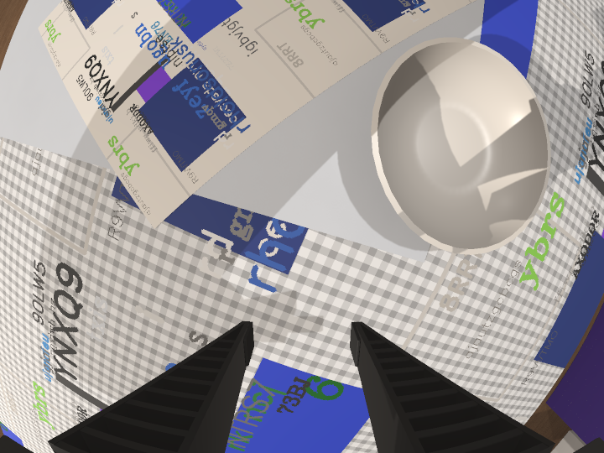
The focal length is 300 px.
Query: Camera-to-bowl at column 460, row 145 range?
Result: Approximately 15.6 centimetres.
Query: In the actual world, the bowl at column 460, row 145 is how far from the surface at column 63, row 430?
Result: Approximately 45.2 centimetres.
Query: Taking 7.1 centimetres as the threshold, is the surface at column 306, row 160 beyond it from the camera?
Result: Yes.
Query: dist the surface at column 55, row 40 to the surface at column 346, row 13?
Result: Approximately 21.4 centimetres.
